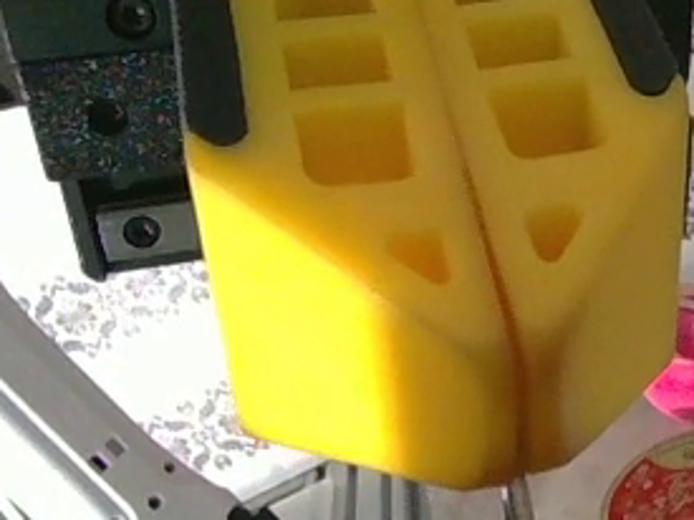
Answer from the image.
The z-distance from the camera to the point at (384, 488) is 73.8 cm.
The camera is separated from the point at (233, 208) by 9.3 cm.
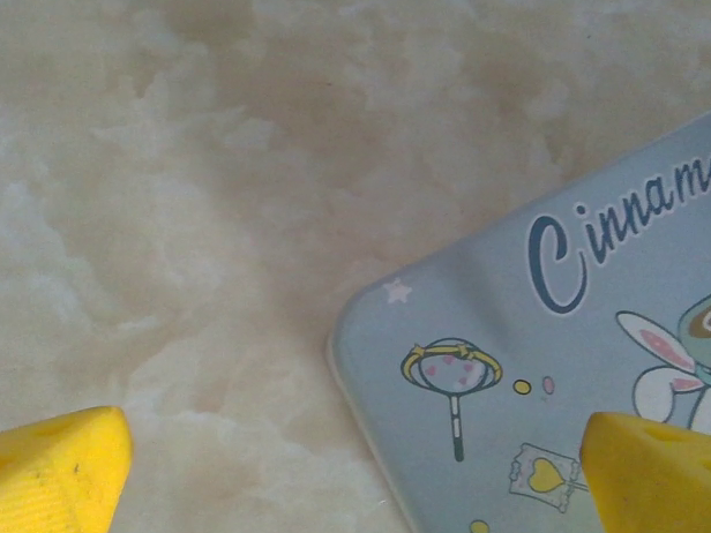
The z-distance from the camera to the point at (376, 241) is 18.2 cm.
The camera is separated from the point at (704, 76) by 22.0 cm.
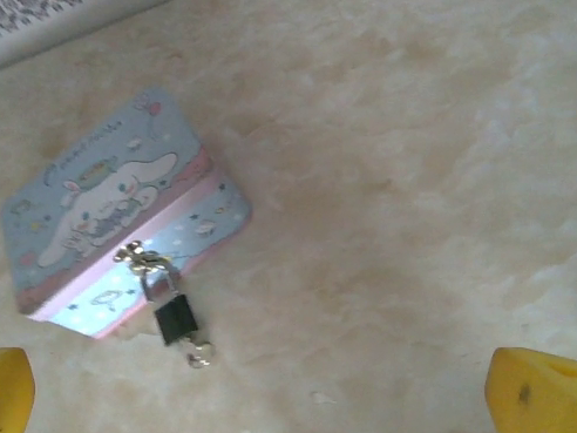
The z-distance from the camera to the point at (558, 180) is 30.2 cm.
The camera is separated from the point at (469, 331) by 27.9 cm.
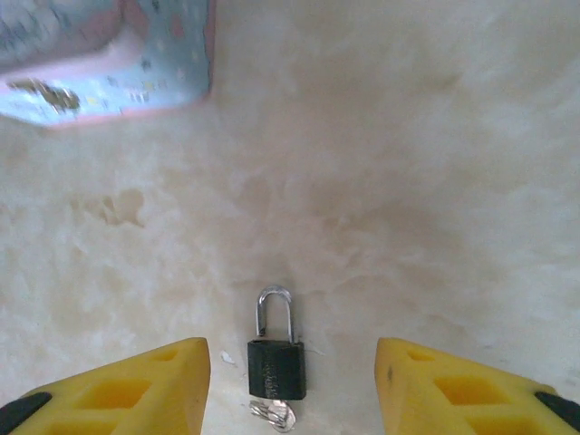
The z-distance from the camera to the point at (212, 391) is 21.5 cm.
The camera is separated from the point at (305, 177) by 20.2 cm.
